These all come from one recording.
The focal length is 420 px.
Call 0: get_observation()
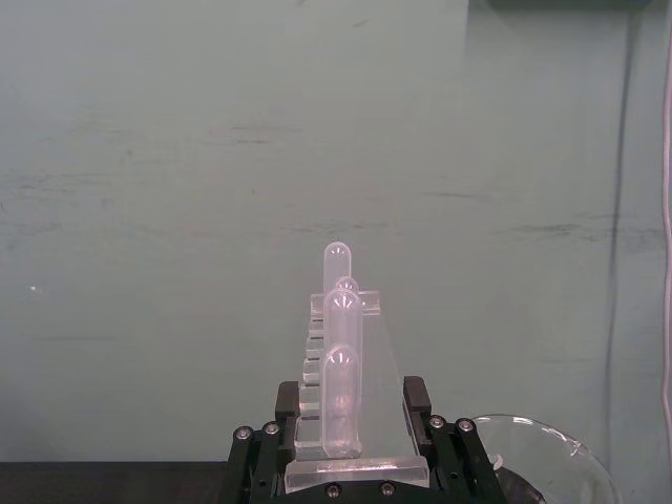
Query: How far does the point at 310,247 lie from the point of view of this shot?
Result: 0.607 m
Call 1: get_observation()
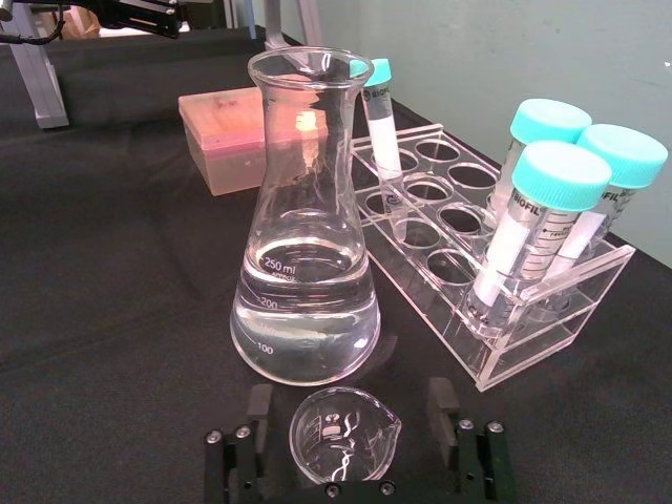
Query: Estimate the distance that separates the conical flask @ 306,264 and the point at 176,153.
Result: 0.267 m
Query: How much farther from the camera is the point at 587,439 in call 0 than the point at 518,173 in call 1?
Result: 0.585 m
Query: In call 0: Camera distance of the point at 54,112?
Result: 0.539 m
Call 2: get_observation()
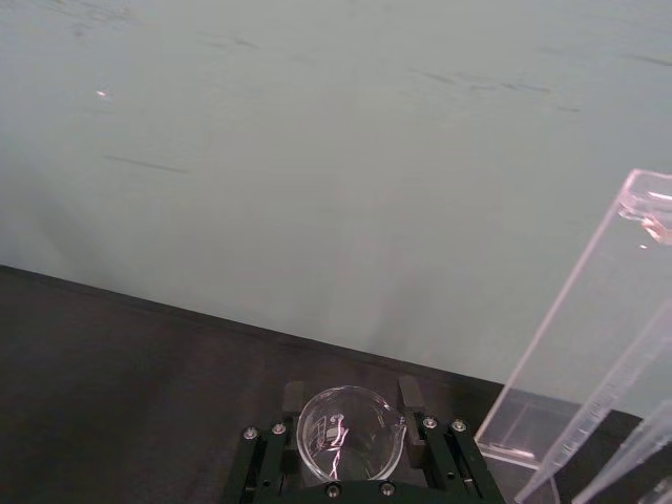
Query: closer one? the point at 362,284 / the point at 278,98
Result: the point at 278,98
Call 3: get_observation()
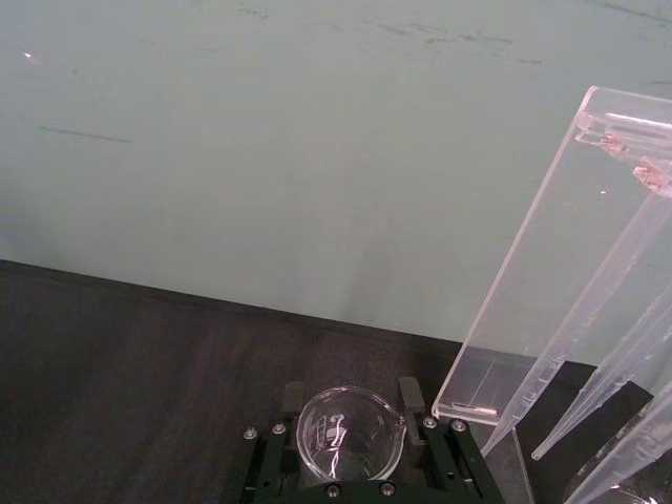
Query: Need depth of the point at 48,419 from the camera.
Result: 0.211 m
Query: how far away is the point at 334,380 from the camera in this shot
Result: 0.255 m
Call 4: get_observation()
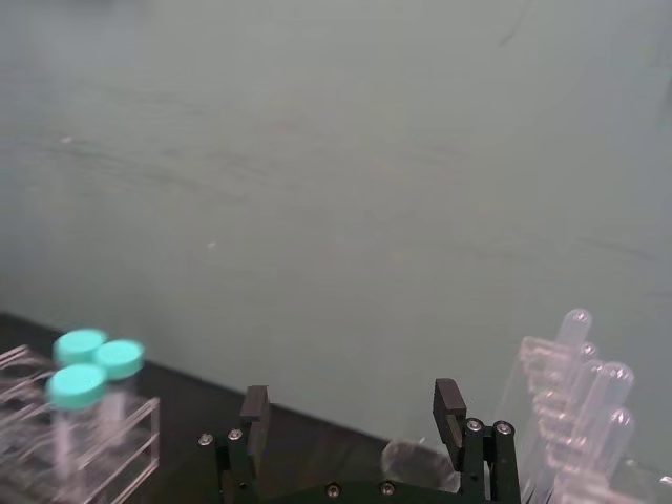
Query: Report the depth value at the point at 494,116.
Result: 0.575 m
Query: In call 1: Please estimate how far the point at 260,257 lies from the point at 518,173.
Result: 0.115 m
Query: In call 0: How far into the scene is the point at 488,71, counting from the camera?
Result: 0.542 m
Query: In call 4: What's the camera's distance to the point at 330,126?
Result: 0.638 m
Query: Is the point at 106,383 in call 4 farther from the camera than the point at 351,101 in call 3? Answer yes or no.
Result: no
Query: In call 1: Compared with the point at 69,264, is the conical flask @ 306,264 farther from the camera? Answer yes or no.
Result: no
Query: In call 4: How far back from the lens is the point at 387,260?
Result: 0.678 m
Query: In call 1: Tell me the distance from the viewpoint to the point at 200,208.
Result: 0.329 m
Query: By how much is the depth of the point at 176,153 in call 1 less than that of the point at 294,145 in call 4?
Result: 0.272 m
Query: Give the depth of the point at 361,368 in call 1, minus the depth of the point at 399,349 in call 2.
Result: -0.481 m
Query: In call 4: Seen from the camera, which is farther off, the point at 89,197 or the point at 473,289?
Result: the point at 89,197
